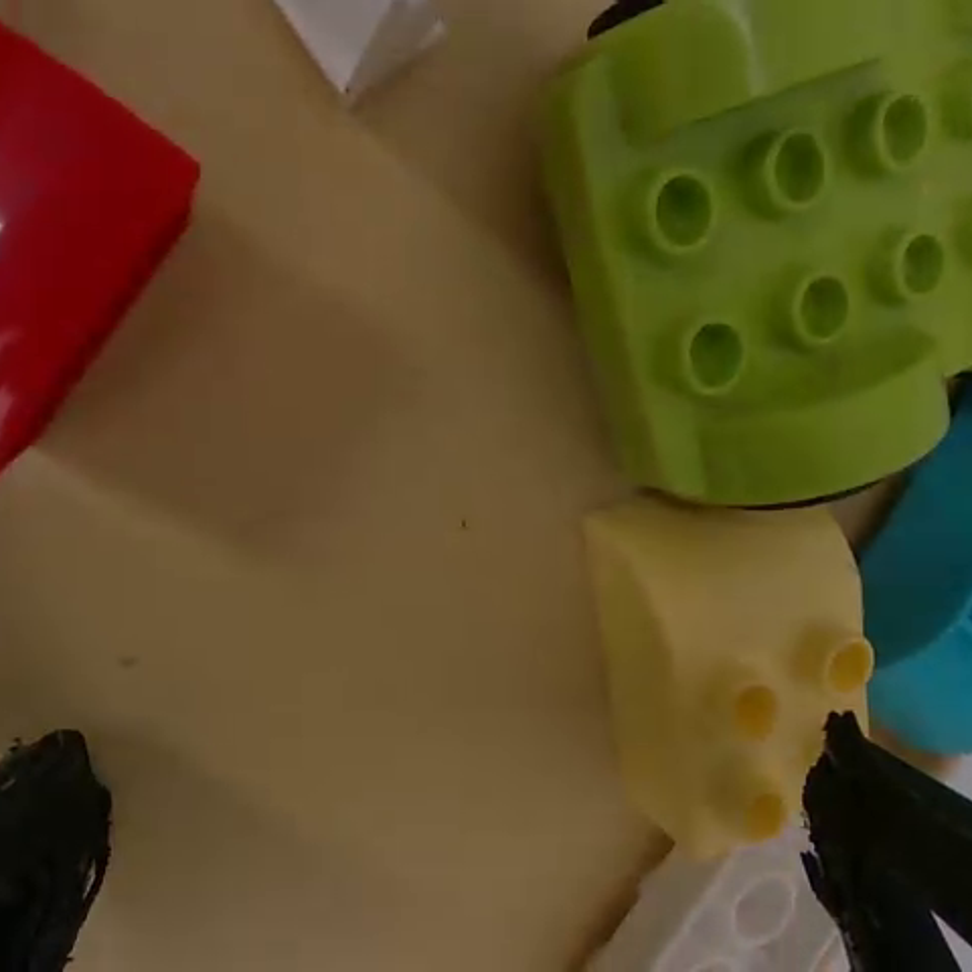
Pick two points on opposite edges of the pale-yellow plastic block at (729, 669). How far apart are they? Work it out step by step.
Actual span ≈ 3.6 cm
Endpoints: (609, 689), (869, 647)
Apparent span = √((869 - 609)² + (689 - 647)²) = 263 px
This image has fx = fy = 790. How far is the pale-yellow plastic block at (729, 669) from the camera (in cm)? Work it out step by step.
Distance = focal length × actual span / apparent span = 790 × 3.6 / 263 = 10.8 cm
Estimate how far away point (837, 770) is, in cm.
8.8
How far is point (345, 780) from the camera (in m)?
0.110
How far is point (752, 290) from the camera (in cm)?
9.2
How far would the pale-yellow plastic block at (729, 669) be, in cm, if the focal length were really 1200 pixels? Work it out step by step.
Distance = focal length × actual span / apparent span = 1200 × 3.6 / 263 = 16.4 cm
